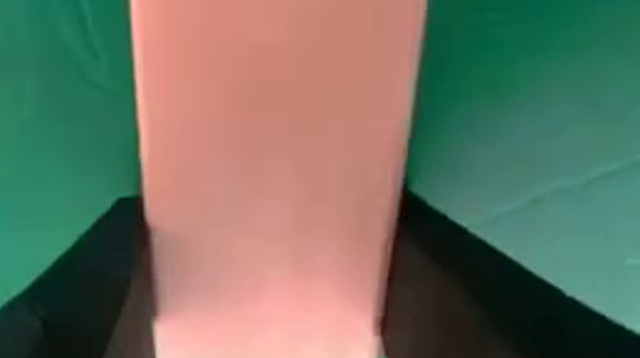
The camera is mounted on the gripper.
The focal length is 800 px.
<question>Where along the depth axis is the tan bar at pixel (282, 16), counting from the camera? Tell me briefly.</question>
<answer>The range from the camera to the tan bar at pixel (282, 16) is 8.0 cm.</answer>
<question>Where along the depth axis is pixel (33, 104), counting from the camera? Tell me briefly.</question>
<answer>The range from the camera to pixel (33, 104) is 9.6 cm.</answer>
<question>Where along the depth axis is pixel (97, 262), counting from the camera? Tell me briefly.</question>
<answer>The range from the camera to pixel (97, 262) is 8.1 cm.</answer>
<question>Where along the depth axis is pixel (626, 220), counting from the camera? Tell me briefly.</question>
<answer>The range from the camera to pixel (626, 220) is 11.4 cm.</answer>
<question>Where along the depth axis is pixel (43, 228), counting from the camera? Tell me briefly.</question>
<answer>The range from the camera to pixel (43, 228) is 10.8 cm.</answer>
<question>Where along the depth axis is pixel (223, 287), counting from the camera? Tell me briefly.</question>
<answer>The range from the camera to pixel (223, 287) is 10.0 cm.</answer>
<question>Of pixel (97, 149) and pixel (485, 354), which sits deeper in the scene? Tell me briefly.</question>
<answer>Of pixel (97, 149) and pixel (485, 354), the one sitting further away is pixel (97, 149).</answer>
